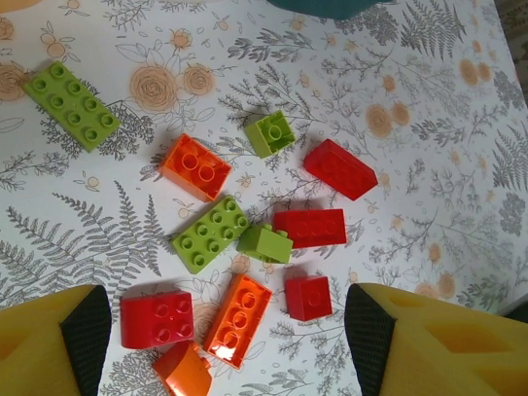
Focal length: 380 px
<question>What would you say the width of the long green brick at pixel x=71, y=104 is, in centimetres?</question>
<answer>3.2 cm</answer>
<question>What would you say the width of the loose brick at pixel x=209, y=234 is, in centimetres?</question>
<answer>2.9 cm</answer>
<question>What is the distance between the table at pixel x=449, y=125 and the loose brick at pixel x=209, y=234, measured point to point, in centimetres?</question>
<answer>37.3 cm</answer>
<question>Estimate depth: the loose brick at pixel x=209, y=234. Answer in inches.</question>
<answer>11.7 in</answer>
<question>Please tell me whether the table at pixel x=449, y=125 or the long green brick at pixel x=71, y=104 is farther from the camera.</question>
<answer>the table</answer>
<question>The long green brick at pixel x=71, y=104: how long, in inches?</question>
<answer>2.6 in</answer>
